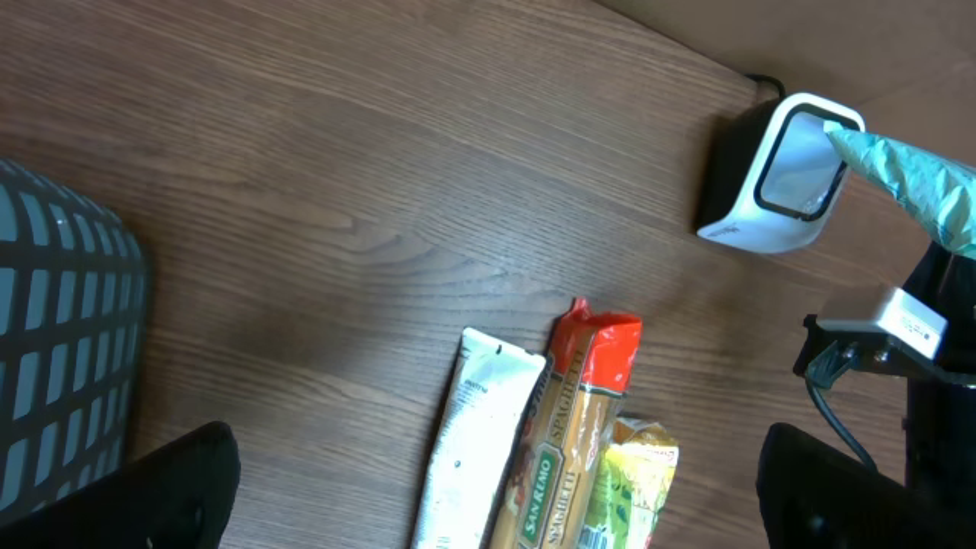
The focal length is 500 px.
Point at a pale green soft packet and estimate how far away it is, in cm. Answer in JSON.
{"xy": [931, 182], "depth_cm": 29.6}
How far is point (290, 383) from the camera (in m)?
0.380
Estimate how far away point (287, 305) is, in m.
0.379
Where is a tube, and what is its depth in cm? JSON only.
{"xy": [496, 368], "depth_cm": 38.0}
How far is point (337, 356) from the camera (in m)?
0.388
